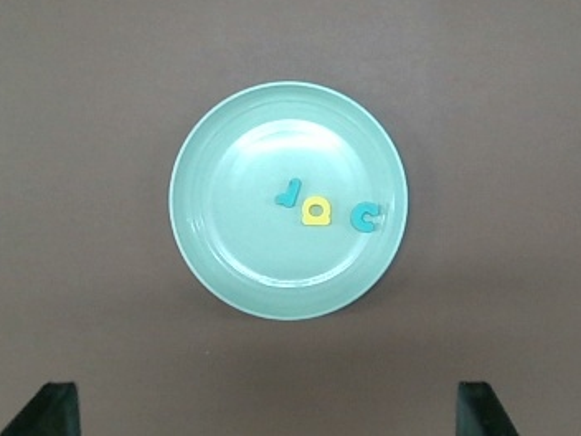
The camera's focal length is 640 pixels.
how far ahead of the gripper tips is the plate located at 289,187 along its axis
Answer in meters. around 0.383 meters
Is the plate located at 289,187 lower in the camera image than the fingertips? no
